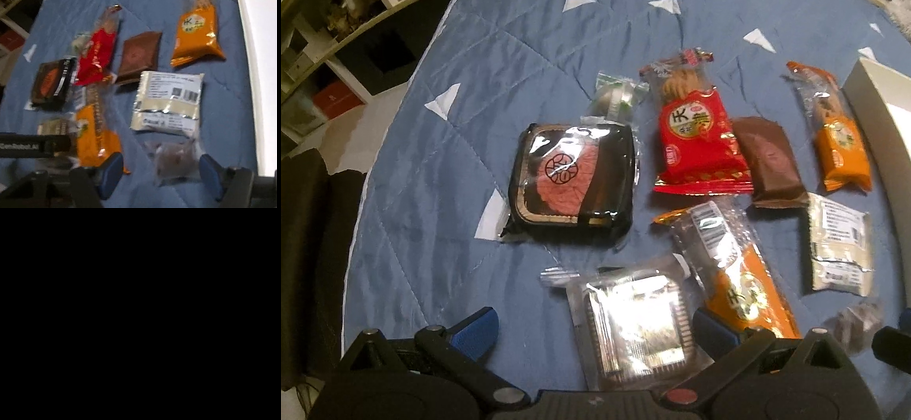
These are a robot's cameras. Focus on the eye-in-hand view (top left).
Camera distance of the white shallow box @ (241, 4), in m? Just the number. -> 0.200
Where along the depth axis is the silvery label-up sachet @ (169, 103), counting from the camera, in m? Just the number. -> 0.221
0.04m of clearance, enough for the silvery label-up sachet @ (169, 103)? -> No
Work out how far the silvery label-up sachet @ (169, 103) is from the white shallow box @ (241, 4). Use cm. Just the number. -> 13.0
